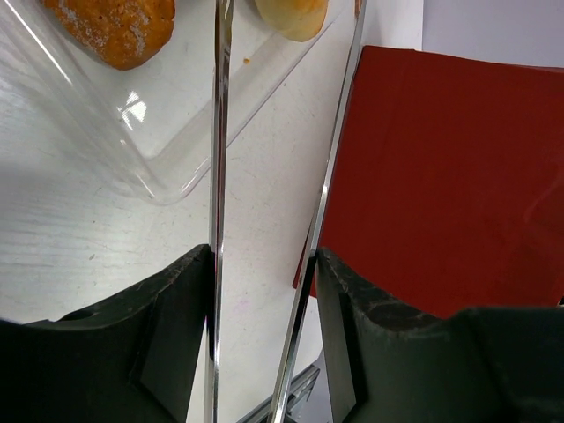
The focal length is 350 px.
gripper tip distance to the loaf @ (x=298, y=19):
13.9 centimetres
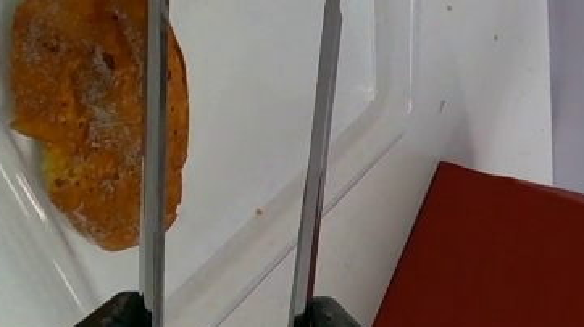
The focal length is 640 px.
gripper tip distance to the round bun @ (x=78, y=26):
9.6 centimetres
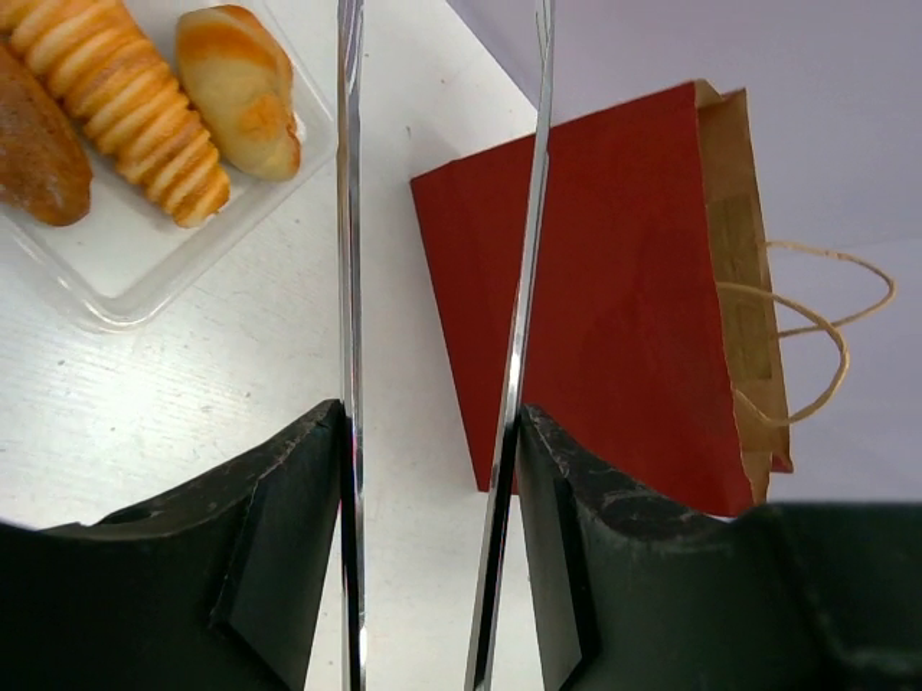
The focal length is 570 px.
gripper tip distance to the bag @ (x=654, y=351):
28.9 centimetres
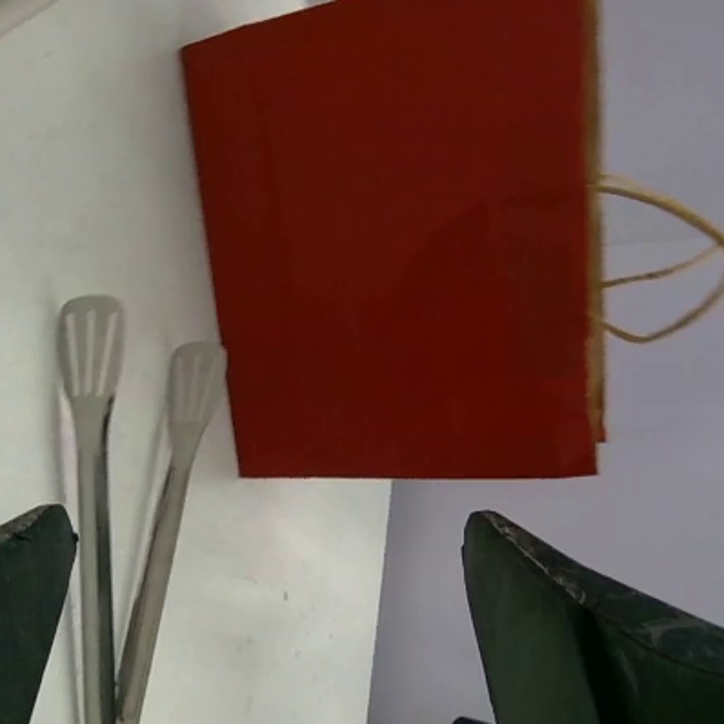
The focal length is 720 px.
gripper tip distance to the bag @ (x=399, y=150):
35.8 centimetres
